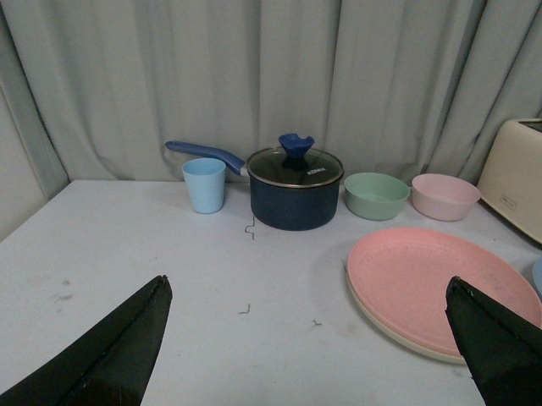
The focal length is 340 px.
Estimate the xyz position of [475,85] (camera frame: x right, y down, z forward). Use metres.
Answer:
(0.357, -0.213, 0.584)

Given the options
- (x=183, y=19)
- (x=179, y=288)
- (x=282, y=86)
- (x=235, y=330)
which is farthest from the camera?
(x=282, y=86)

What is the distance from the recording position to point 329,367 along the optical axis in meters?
0.358

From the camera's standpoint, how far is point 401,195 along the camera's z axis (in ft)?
2.058

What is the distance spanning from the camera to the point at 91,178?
71.2 centimetres

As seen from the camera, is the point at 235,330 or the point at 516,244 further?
the point at 516,244

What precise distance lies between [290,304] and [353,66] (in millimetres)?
400

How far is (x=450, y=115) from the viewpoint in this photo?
0.626m

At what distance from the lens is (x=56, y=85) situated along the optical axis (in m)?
0.577

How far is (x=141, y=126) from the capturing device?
0.628 meters

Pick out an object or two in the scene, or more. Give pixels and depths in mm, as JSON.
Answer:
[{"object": "pink plate", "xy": [439, 279], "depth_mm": 468}]

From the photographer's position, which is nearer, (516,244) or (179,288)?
(179,288)

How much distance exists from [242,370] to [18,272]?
0.362m

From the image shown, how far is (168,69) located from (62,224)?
325 millimetres

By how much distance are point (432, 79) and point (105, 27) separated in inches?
21.63

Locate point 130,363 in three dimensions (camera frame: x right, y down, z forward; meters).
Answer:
(-0.033, 0.036, 0.078)

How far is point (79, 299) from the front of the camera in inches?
17.22

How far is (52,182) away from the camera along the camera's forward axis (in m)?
0.661
